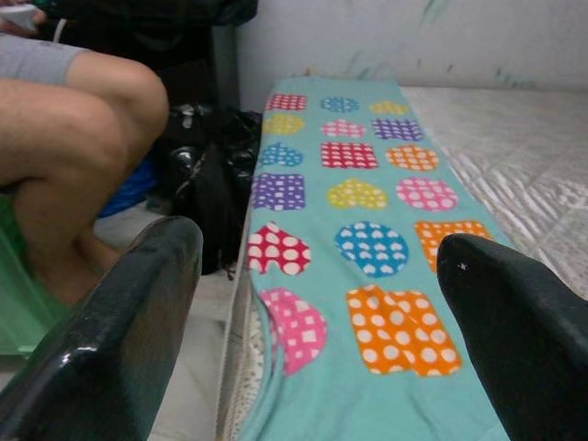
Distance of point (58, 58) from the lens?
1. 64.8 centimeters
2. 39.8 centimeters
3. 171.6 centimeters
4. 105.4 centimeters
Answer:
1. 64.8 centimeters
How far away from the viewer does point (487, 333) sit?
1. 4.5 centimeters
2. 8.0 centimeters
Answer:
2. 8.0 centimeters
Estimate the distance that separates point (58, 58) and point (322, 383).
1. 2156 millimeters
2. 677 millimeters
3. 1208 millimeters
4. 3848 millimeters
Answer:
2. 677 millimeters
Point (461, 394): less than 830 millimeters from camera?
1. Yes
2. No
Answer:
1. Yes
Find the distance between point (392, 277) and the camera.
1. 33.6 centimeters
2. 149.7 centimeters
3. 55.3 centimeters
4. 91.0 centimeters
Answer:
3. 55.3 centimeters
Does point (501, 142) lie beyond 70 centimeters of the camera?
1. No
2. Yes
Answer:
2. Yes
